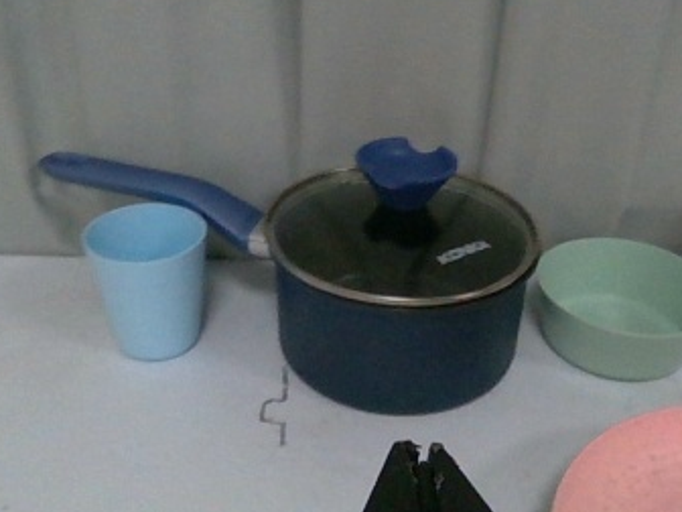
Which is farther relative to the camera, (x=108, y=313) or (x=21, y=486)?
(x=108, y=313)

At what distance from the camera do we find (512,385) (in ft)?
1.705

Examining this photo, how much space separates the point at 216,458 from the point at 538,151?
0.299 m

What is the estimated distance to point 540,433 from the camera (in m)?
0.482

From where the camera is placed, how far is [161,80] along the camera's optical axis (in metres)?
0.530

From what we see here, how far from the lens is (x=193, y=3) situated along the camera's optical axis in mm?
501

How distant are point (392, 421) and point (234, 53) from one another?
252 mm

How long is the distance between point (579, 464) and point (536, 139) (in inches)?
9.33

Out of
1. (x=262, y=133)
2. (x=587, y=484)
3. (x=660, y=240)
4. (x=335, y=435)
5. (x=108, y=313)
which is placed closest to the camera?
(x=587, y=484)

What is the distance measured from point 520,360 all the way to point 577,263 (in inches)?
3.80

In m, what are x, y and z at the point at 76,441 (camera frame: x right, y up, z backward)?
(-0.154, -0.108, -0.464)

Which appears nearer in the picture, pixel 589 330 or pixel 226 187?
pixel 589 330

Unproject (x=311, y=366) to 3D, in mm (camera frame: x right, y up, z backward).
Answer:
(-18, -68, -498)

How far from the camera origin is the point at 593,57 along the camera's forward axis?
1.709ft

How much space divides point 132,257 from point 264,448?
0.163 m

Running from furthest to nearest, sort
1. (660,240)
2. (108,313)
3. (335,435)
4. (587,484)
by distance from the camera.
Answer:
(660,240) > (108,313) > (335,435) > (587,484)

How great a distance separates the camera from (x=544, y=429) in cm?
48.5

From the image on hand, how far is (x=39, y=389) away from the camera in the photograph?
0.504 metres

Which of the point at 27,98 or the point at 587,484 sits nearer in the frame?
the point at 587,484

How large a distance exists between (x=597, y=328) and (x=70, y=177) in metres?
0.363

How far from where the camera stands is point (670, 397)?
1.681 feet

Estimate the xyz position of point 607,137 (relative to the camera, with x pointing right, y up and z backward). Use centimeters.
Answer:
(18.2, 8.1, -55.7)

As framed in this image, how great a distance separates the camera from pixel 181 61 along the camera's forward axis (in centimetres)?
52.3
